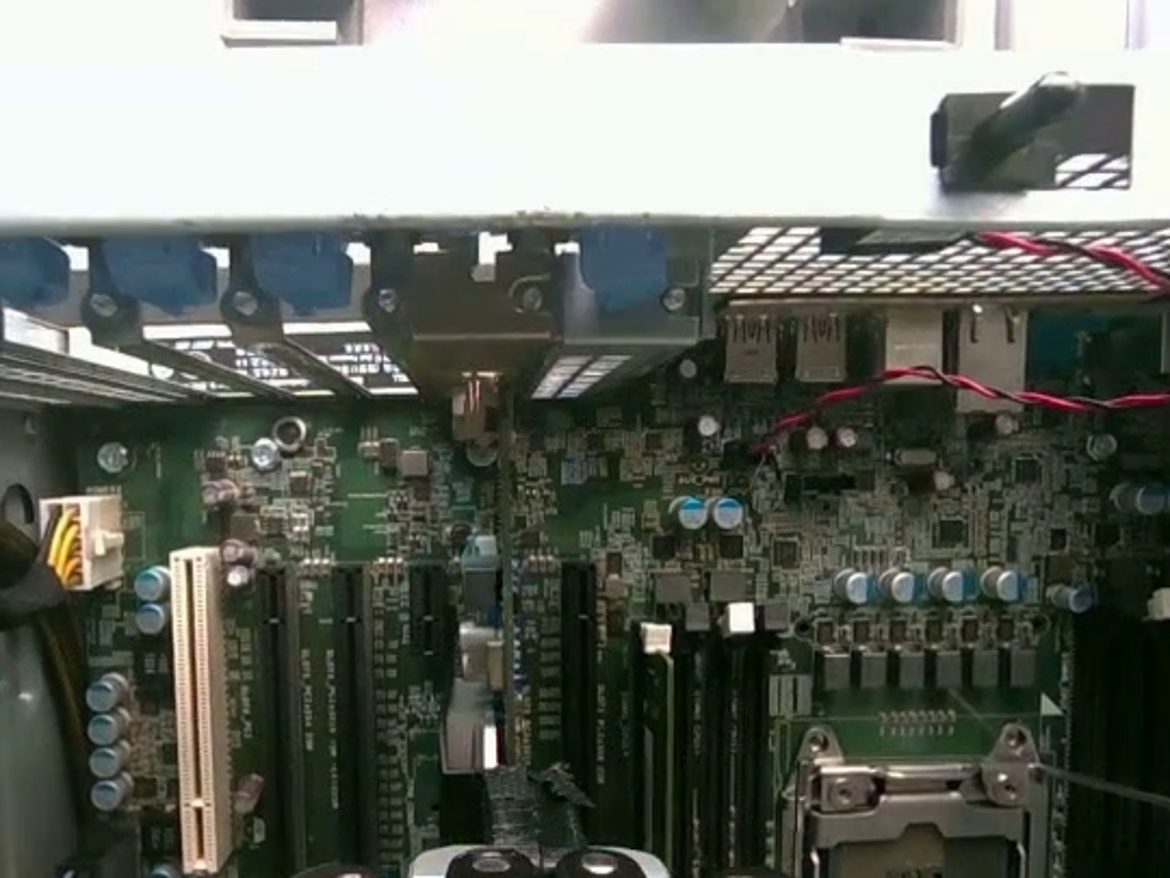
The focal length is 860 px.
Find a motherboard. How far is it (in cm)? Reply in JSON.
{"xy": [739, 638], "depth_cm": 22.5}
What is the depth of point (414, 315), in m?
0.117
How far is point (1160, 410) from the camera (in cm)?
23.3
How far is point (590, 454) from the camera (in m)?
0.232
